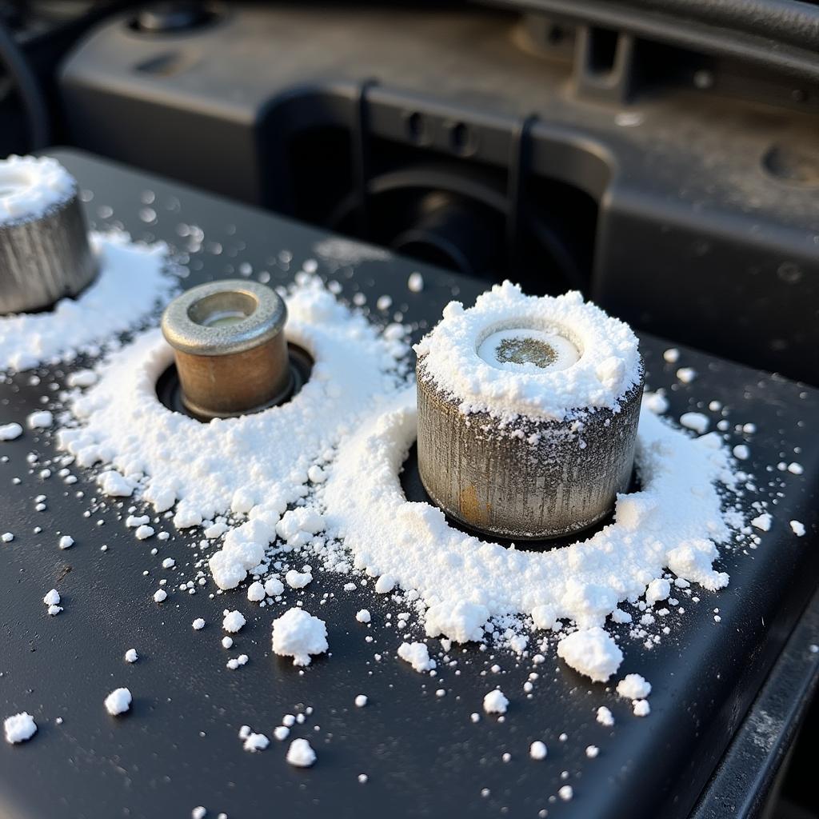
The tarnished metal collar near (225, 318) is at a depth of 13.5 cm.
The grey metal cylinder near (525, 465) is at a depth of 11.4 cm.
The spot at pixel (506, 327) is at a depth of 12.3 cm.
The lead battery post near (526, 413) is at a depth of 11.3 cm.
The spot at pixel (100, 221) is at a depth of 16.8 cm.
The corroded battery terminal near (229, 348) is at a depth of 12.7 cm.
